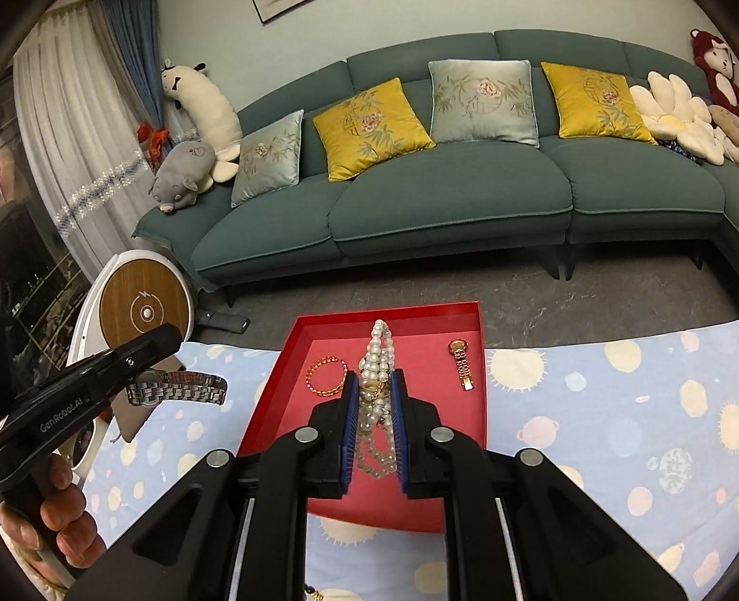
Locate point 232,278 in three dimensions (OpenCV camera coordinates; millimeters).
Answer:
(-575, -92, 1129)

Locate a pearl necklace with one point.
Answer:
(380,350)

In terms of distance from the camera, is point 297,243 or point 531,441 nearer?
point 531,441

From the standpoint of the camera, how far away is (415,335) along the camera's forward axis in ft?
1.20

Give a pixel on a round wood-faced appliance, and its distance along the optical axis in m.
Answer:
(145, 310), 0.929 m

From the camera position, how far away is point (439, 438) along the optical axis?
74mm

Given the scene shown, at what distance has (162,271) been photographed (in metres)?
1.01

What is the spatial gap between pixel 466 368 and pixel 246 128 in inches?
67.27

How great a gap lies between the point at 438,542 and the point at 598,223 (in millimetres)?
807

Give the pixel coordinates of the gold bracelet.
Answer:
(327, 375)

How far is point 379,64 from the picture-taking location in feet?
3.33

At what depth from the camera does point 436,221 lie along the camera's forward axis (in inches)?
28.82

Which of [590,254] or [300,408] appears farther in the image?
[590,254]

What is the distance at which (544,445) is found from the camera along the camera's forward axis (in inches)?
8.35

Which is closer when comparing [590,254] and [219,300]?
[590,254]

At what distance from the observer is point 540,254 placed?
0.95 metres

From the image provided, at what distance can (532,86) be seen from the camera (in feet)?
2.60

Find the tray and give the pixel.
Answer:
(388,313)

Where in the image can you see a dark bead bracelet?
(316, 599)

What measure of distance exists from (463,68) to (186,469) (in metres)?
1.38

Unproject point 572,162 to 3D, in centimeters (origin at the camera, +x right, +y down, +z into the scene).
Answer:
(58.8, -40.1, 62.6)

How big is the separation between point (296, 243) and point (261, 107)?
101.4 cm
